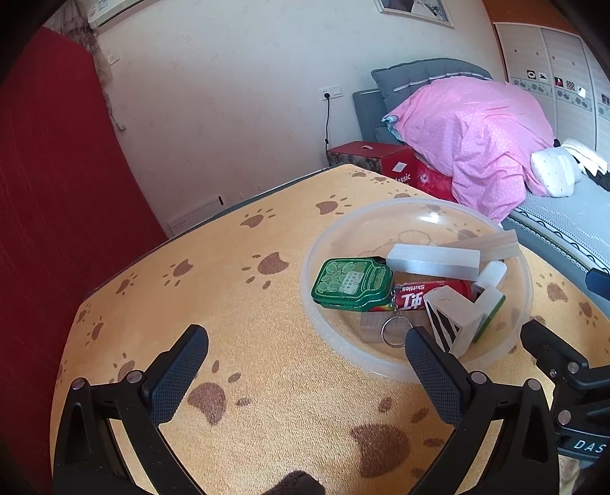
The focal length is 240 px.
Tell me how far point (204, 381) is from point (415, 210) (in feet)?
1.019

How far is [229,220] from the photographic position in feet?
1.418

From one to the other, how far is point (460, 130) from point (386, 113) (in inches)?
27.17

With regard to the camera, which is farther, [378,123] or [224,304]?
[378,123]

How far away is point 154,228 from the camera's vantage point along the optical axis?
3.975 ft

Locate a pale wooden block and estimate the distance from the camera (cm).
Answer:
[488, 242], 17.1 cm

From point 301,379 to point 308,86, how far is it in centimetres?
164.6

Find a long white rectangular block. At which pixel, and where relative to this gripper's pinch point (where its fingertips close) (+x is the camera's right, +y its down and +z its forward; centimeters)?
(433,261), offset (11.3, -3.2, 5.5)

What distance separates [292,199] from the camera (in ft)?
1.415

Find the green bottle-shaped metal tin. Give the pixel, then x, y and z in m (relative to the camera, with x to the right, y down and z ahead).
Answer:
[351,284], at (0.035, 0.020, 0.179)

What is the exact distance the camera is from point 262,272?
0.948 ft

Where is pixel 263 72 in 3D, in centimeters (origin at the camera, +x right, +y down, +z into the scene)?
(-26.4, -117.3, 112.0)

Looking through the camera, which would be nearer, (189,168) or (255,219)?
(255,219)

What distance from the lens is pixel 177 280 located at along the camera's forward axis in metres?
0.325

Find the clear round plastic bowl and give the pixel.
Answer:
[343, 354]

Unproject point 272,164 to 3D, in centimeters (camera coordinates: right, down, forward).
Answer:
(-21.5, -62.2, 145.2)

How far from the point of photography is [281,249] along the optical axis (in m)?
0.316

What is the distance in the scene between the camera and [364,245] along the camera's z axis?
278 millimetres

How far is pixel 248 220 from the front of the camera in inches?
16.20

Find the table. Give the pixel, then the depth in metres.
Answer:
(229, 305), 0.259 metres

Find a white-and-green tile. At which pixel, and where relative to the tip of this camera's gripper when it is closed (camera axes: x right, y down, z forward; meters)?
(492, 308), offset (0.136, 0.002, -0.003)

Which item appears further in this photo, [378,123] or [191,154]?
[378,123]
